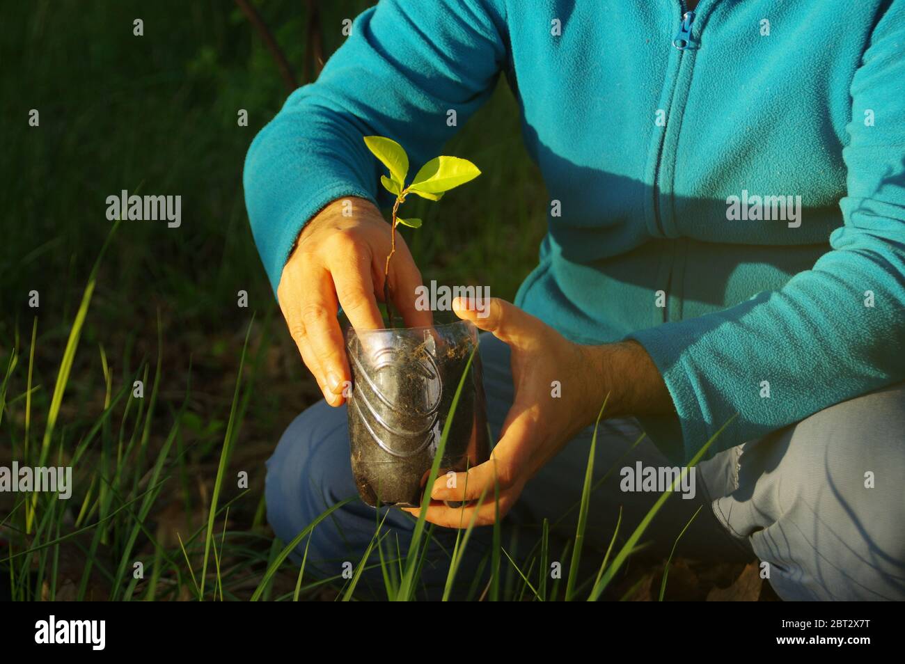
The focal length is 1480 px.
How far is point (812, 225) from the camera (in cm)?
116.7
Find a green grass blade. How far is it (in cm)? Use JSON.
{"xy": [223, 461], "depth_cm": 98.7}
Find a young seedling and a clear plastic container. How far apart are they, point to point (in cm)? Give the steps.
Young seedling: pixel (419, 186), depth ≈ 89.8 cm
Clear plastic container: pixel (413, 407), depth ≈ 94.2 cm
Offset across the image ≈ 13.7 cm
Depth offset = 94.2 - 89.8 = 4.4 cm
Straight-line distance = √(offset across the image² + depth offset²) = √(13.7² + 4.4²) = 14.4 cm
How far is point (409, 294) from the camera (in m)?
1.02
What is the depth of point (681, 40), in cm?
112.7
